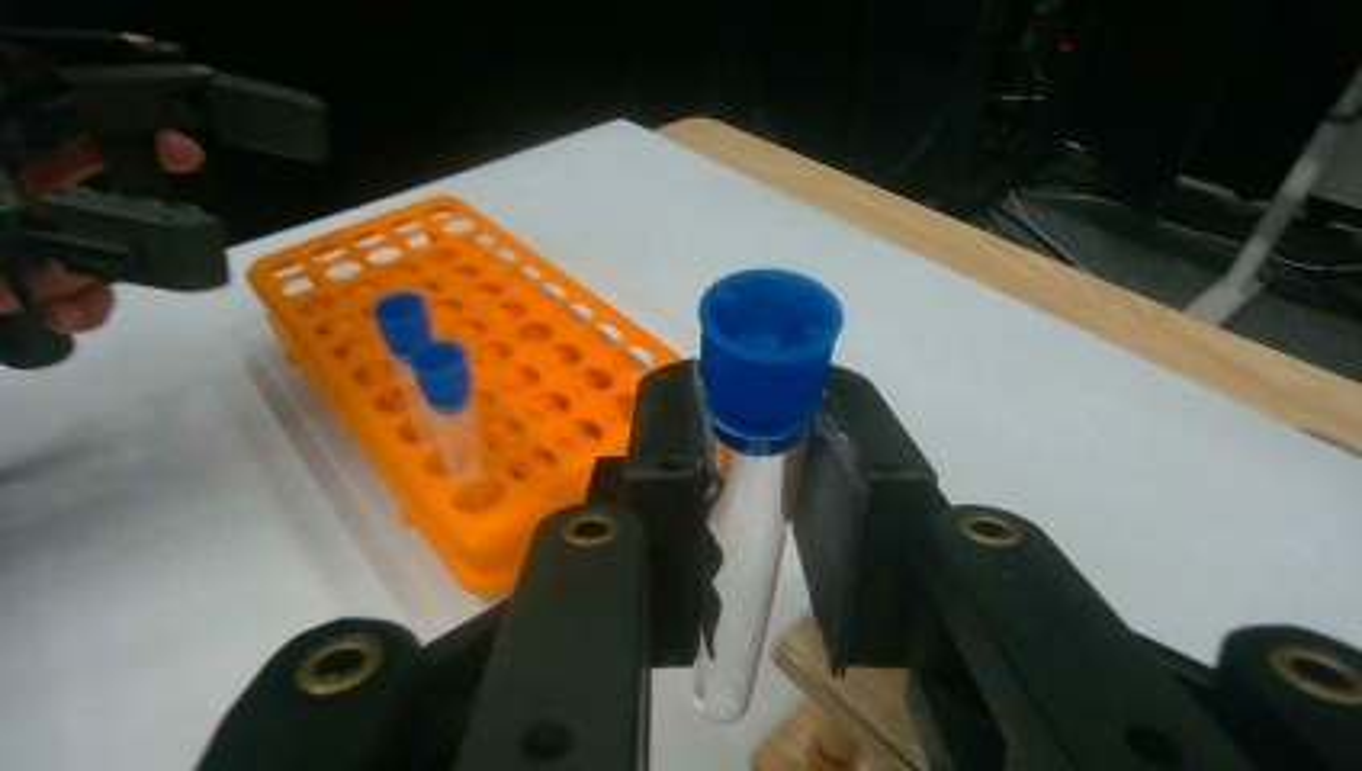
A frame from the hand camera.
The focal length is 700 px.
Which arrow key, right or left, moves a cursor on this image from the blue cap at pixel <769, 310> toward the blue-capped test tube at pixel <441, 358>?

left

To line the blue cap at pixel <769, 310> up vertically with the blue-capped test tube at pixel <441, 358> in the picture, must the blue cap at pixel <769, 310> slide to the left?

yes

